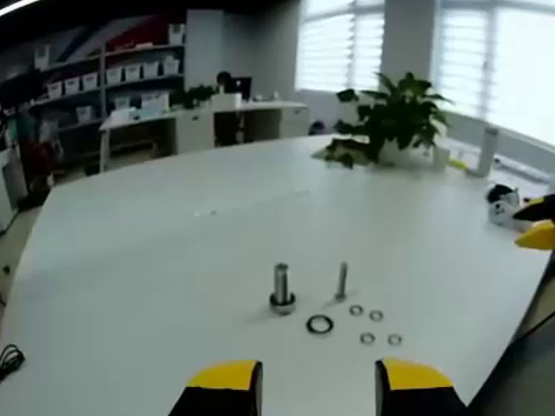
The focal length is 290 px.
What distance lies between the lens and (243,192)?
760 millimetres

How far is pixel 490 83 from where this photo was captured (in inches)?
70.23

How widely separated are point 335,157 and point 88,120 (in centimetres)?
510.1

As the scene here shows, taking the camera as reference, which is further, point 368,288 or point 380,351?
point 368,288

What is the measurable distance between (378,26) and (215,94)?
2.072 m

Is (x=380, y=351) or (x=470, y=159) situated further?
(x=470, y=159)

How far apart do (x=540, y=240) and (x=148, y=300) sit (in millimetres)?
497

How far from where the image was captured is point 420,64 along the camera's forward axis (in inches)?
90.54

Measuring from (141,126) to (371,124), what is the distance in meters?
4.541

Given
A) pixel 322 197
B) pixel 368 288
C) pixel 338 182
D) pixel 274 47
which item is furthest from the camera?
pixel 274 47

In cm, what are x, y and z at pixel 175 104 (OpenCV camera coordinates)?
(-128.5, -129.5, 331.3)

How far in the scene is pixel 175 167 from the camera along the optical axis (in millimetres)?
996

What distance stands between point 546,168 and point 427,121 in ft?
5.099

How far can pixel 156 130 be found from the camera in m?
4.564

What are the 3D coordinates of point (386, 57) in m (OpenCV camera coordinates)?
(1.097, -1.642, 2.661)

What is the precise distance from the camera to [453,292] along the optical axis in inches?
15.07

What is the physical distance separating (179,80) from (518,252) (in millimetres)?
5615

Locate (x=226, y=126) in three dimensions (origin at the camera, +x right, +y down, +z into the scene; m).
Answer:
(-0.763, -1.203, 4.133)

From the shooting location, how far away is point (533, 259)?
0.447 m

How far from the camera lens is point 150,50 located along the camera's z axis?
443.5 cm

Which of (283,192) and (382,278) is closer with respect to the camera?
(382,278)

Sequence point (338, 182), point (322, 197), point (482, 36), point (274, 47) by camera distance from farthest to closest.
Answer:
point (274, 47) > point (482, 36) > point (338, 182) > point (322, 197)

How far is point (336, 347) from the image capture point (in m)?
0.311
